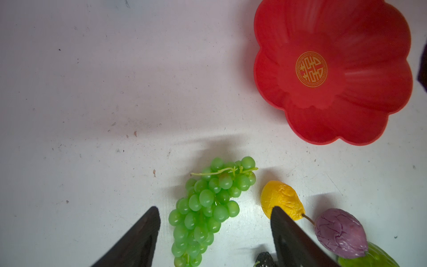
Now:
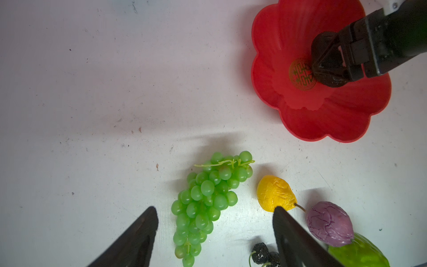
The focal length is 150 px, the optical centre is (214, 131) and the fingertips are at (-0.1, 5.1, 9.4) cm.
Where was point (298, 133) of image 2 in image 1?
[306, 136]
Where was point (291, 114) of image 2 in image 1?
[298, 114]
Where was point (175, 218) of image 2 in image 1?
[173, 228]
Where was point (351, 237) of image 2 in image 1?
[365, 250]
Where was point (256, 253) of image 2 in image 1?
[260, 263]
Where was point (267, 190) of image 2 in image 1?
[272, 198]
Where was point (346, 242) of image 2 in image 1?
[359, 255]
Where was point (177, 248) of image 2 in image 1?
[176, 258]
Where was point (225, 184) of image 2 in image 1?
[226, 193]
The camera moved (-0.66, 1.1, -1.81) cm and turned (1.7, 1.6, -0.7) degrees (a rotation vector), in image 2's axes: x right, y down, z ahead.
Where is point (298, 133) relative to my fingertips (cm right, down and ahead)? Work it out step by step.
Same point in image 1: (306, 136)
Lens distortion: small
With the camera's turn undone = (306, 136) rotated by (-1.7, -1.6, 0.7) degrees = (300, 141)
Disparity in y = 141 - 133 = 8 px, too small to triangulate
Depth by eye: about 23.1 cm
Right of the camera = (x - centre x) * depth / focal length = (298 - 214) * 23.1 / 150 = 12.9 cm
Down from the camera = (y - centre y) * depth / focal length = (133 - 131) * 23.1 / 150 = 0.3 cm
From the fingertips = (right, down, depth) - fingertips = (12.9, 0.3, 23.1) - (-0.1, 5.1, 9.4) = (13.0, -4.8, 13.7) cm
Is that point where the fingertips would close? no
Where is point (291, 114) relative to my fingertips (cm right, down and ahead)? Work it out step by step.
Same point in image 1: (298, 114)
Lens distortion: small
With the camera's turn undone = (298, 114) rotated by (-1.7, -1.6, 0.7) degrees = (293, 120)
Disparity in y = 120 - 114 = 6 px, too small to triangulate
Depth by eye: about 27.1 cm
Right of the camera: about 14.0 cm
Down from the camera: about -2.9 cm
From the fingertips = (right, down, depth) - fingertips = (14.0, -2.9, 27.1) - (-0.1, 5.1, 9.4) = (14.1, -8.0, 17.7) cm
Is that point where the fingertips would close? no
